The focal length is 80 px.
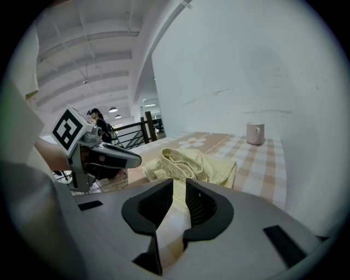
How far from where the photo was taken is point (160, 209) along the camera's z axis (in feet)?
0.232

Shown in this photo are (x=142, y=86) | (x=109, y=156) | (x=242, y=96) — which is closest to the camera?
(x=109, y=156)

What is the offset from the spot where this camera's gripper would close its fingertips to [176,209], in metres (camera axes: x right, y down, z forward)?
(0.005, 0.080, 0.022)

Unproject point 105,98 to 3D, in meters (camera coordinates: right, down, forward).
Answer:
(-4.407, -2.443, 3.788)

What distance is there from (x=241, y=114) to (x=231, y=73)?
0.833 feet

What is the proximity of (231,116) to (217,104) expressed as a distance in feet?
0.417

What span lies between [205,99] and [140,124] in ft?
6.779

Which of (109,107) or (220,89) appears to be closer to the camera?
(220,89)

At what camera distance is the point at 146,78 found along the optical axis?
71.56 inches

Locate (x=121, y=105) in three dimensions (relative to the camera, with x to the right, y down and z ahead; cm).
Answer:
(-347.9, -205.2, 437.5)

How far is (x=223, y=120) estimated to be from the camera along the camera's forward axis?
0.514 m

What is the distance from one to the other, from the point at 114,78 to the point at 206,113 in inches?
204.74

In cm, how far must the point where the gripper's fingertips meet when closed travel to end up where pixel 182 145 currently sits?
37.8

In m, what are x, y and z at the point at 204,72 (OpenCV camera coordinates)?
(0.198, -0.486, 0.494)

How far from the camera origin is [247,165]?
0.197 m

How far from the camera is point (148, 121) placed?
2351 mm

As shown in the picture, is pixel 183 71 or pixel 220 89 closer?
pixel 220 89

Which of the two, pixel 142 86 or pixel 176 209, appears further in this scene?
pixel 142 86

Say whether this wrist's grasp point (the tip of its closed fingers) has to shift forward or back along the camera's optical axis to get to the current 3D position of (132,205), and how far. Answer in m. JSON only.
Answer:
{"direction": "back", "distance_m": 0.060}

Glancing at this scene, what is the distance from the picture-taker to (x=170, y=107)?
1029 mm

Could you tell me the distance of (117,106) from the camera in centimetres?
429.1

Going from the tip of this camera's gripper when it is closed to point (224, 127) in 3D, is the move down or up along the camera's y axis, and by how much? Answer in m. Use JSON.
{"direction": "up", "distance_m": 0.129}

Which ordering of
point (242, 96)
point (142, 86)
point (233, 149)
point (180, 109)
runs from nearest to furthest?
point (233, 149) < point (242, 96) < point (180, 109) < point (142, 86)

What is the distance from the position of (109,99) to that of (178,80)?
553.8 cm

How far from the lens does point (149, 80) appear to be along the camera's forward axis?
3.621 meters

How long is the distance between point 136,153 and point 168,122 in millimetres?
759

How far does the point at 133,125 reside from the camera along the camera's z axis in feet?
6.922
